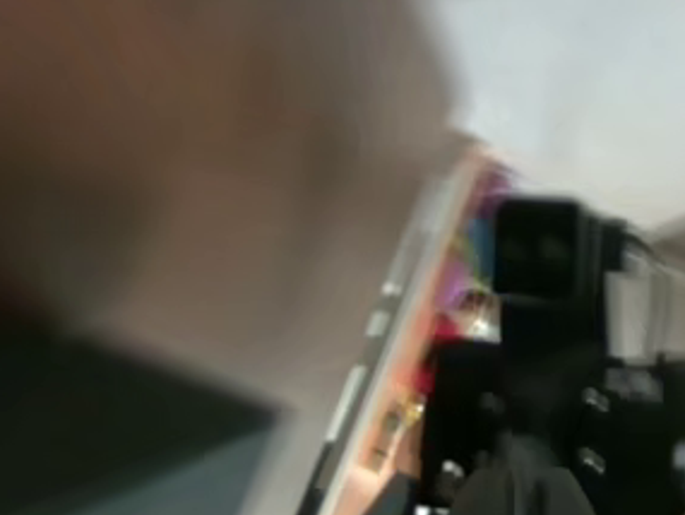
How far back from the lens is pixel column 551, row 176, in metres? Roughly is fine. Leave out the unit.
1.31
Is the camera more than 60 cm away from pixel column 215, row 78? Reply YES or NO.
NO
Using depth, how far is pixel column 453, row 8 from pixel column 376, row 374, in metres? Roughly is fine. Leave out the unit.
0.76
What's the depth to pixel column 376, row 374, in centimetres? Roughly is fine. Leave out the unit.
126
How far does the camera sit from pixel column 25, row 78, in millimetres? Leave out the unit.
248
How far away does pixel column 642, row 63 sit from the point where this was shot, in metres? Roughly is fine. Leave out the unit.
0.54
